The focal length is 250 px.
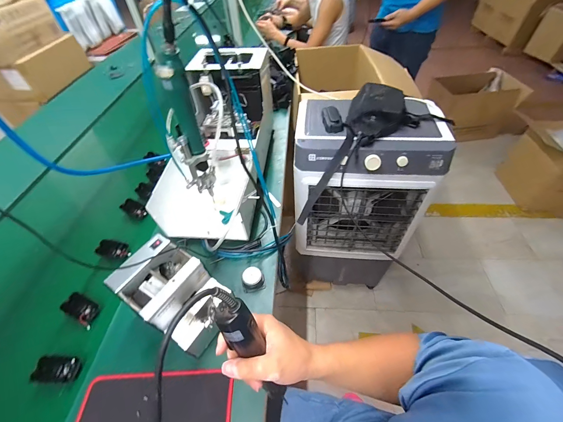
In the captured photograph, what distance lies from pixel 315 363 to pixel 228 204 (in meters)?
0.47

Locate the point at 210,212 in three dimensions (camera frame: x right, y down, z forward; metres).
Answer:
(-0.189, 0.003, 0.673)

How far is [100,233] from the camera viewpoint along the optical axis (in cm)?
73.6

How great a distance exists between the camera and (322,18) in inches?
49.18

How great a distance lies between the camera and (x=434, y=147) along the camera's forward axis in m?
0.63

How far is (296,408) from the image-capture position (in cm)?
54.1

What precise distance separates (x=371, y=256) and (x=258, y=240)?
54.3 cm

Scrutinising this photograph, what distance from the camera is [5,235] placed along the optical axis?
2.226 ft

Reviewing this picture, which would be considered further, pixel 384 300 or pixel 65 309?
pixel 384 300

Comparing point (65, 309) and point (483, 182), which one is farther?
point (483, 182)

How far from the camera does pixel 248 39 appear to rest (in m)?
1.31

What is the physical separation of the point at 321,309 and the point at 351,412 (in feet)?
2.29

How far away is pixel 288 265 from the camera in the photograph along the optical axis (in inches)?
49.07

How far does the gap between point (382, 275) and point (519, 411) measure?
1.09 meters

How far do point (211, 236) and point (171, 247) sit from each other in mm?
153

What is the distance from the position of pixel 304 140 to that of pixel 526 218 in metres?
1.48

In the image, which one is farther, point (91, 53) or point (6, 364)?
point (91, 53)

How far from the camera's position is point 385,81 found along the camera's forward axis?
3.471ft

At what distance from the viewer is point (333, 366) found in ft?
1.12

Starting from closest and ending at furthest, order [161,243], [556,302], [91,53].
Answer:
[161,243] < [556,302] < [91,53]

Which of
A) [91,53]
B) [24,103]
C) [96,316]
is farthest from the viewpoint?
[91,53]

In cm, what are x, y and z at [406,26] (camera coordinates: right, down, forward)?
(67.0, -98.3, 134.1)

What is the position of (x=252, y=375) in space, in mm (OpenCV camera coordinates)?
(-34, 193, 294)
